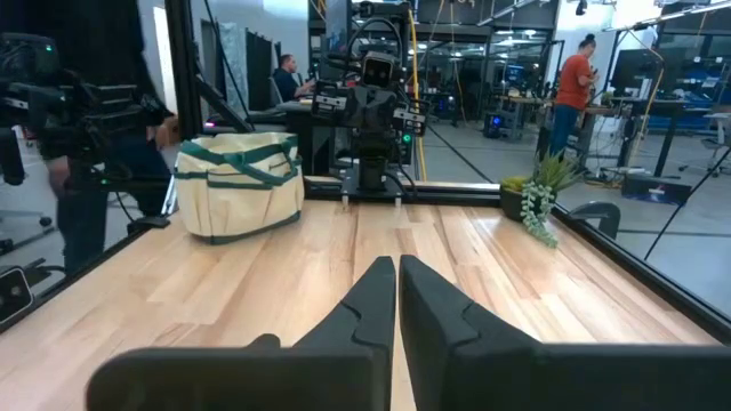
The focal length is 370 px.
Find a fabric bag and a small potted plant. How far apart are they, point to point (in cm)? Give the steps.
Fabric bag: at (240, 186), depth ≈ 52.1 cm
Small potted plant: at (529, 193), depth ≈ 65.5 cm
Offset across the image ≈ 46.8 cm
Depth offset = 65.5 - 52.1 = 13.4 cm
Straight-line distance = √(offset across the image² + depth offset²) = √(46.8² + 13.4²) = 48.7 cm
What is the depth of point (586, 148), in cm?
480.4
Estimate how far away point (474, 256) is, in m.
0.55
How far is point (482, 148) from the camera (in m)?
5.69
